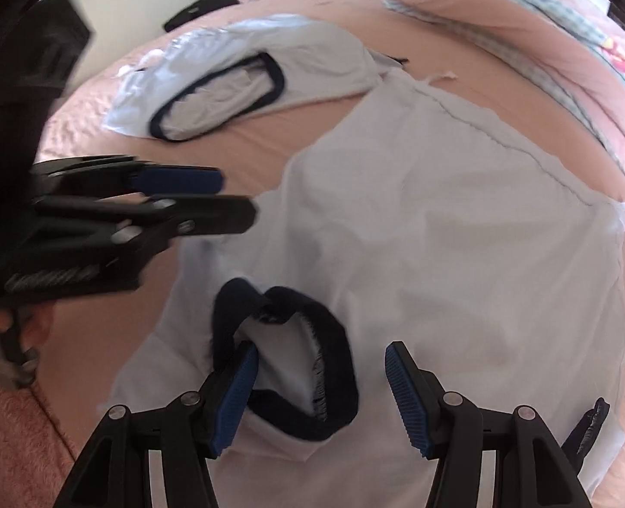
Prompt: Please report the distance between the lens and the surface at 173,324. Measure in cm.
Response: 13.0 centimeters

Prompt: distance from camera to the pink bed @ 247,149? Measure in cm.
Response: 19.4 centimeters

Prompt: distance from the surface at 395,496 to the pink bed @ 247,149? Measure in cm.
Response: 24.9 centimeters

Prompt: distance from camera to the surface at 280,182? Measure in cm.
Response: 17.3 centimeters

